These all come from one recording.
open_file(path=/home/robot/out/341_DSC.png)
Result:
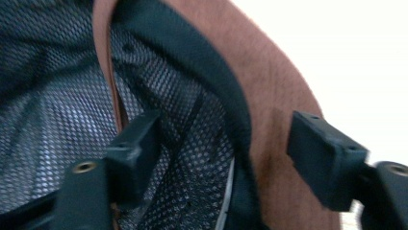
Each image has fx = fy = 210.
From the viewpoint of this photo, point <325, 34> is 0.195 m away.
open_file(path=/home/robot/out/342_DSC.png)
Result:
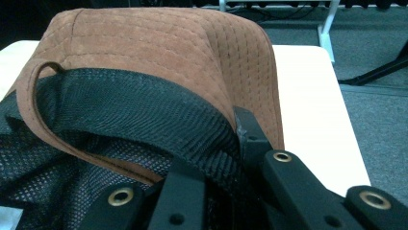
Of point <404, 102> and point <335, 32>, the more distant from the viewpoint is point <335, 32>.
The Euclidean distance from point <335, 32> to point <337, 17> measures 0.264 m.
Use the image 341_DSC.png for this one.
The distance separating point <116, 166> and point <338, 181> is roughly 0.076 m.
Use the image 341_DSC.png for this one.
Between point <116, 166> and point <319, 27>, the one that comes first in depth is point <116, 166>.
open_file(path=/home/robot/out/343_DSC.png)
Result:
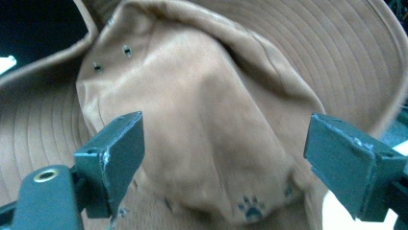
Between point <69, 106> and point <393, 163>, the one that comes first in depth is point <393, 163>.
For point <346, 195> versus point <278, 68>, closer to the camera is point <346, 195>.
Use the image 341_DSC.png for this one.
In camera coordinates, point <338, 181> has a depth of 0.071 m.
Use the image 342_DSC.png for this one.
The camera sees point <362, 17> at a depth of 1.714 m.
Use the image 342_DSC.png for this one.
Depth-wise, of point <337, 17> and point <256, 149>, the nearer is point <256, 149>.
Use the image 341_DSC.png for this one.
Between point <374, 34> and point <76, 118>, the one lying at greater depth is point <374, 34>.
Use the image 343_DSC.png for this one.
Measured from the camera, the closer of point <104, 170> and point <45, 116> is point <104, 170>.
